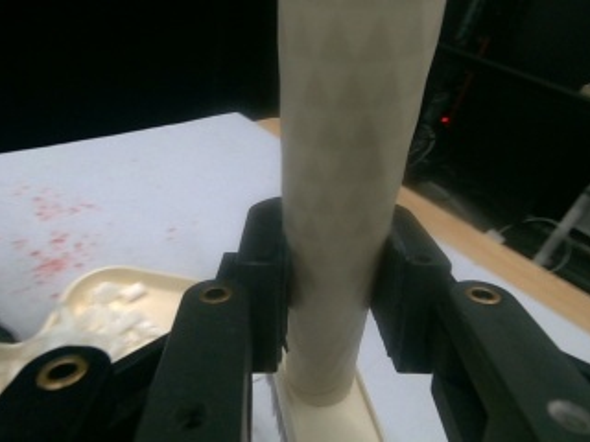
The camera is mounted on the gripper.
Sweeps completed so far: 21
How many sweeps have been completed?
21 sweeps have been completed.
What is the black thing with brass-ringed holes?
a gripper
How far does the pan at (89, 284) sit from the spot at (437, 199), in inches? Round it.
69 in
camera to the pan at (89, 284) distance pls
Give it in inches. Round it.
11 in
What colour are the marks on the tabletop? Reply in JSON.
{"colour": "red"}
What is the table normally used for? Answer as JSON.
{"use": "holding things on its flat top"}
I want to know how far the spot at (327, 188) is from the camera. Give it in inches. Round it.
3 in
